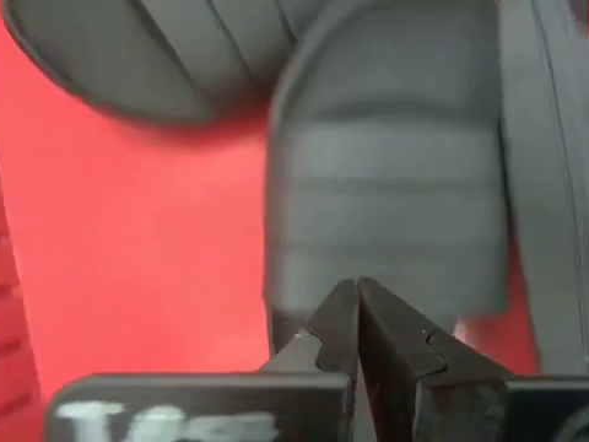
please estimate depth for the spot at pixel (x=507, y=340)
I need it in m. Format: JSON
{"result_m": 0.194}
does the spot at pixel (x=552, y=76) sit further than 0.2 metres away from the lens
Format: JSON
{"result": false}
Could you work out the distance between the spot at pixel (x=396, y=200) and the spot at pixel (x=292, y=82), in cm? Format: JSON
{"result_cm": 6.1}
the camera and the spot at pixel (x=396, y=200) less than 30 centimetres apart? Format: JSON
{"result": true}
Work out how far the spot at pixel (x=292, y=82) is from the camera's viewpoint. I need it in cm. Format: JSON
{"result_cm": 15.5}
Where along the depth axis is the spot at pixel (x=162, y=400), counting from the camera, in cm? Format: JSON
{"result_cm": 3.7}
